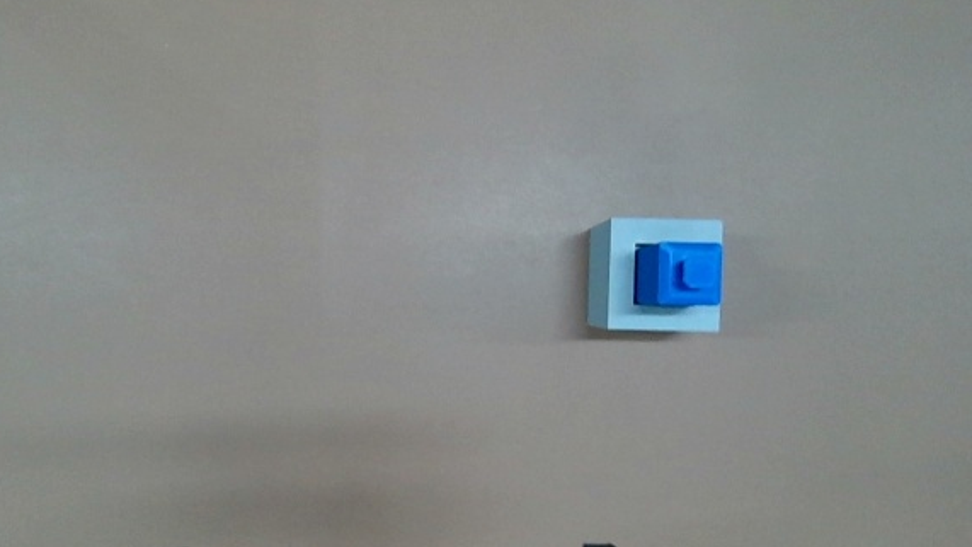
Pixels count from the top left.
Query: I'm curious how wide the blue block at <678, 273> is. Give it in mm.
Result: 45
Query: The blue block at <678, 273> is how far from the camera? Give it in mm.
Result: 469
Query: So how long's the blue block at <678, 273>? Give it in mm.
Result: 65
